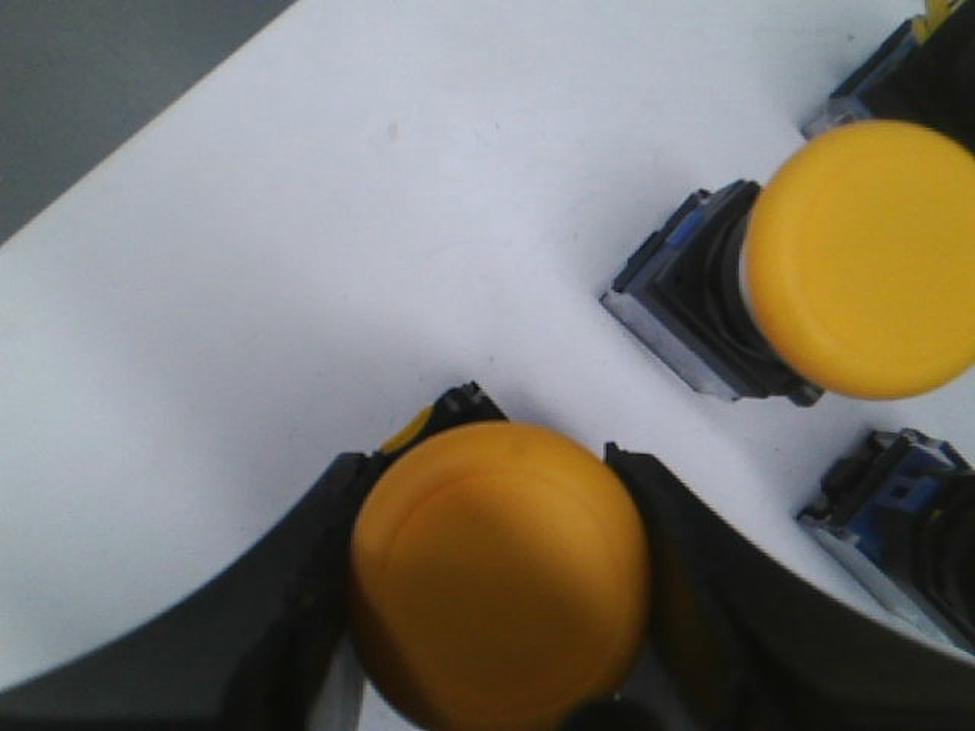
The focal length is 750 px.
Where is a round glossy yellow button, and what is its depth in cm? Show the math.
Pixel: (503, 556)
Endpoints: (352, 576), (648, 576)
Apparent size = 648 - 352 = 296 px
Actual size ≈ 3.8 cm
Distance from the camera = focal length × actual size / apparent size = 750 × 3.8 / 296 = 9.6 cm
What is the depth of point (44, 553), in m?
0.159
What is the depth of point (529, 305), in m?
0.171
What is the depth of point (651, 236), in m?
0.160
